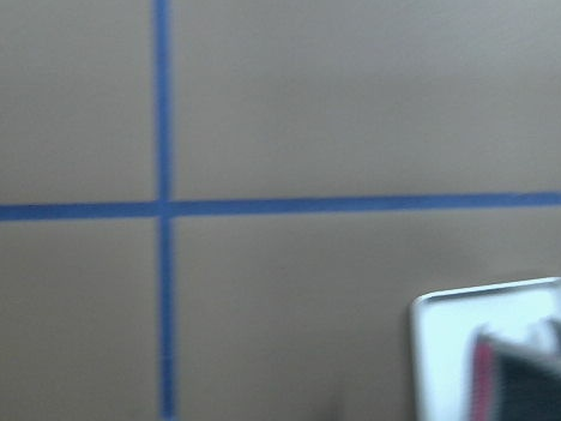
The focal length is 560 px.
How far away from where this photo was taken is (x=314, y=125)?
0.359m

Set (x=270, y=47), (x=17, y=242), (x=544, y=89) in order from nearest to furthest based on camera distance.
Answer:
(x=17, y=242) → (x=270, y=47) → (x=544, y=89)

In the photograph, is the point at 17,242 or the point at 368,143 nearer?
the point at 17,242

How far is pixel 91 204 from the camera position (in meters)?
0.339

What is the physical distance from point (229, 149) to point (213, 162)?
1.3 centimetres

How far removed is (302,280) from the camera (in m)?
0.356

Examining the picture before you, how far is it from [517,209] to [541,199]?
0.018m

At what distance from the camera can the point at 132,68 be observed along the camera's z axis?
34.4 cm

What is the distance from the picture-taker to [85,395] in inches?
13.22

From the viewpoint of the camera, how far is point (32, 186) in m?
0.335

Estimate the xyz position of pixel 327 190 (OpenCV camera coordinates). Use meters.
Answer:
(0.030, -0.013, 0.360)

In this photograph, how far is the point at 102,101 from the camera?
0.341 meters

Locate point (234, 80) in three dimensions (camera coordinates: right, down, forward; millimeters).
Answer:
(-29, -81, 353)

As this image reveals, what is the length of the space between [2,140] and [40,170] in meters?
0.028

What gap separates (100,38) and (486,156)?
257mm

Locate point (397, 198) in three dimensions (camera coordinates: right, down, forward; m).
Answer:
(0.076, -0.008, 0.366)

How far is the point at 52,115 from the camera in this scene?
1.107ft

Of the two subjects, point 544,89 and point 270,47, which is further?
point 544,89

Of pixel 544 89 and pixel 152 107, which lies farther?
pixel 544 89

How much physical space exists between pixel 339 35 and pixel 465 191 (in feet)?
0.427

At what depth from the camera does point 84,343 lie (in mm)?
337

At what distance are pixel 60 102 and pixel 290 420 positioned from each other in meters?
0.245

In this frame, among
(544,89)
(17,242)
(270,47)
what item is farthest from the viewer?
(544,89)
